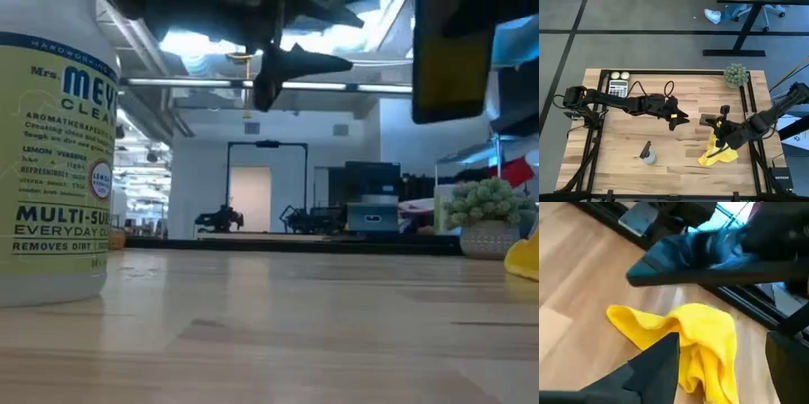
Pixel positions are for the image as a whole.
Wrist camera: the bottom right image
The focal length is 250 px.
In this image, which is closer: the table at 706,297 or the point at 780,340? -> The point at 780,340 is in front.
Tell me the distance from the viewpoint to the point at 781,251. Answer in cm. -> Depth: 17.1 cm.
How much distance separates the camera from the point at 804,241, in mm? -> The point at 804,241 sits about 171 mm away.
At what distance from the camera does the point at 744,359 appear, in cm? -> It's about 47.1 cm away.
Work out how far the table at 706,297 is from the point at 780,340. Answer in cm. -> About 41.2 cm, straight-line.
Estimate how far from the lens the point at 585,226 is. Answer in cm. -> It's roughly 42.9 cm from the lens.
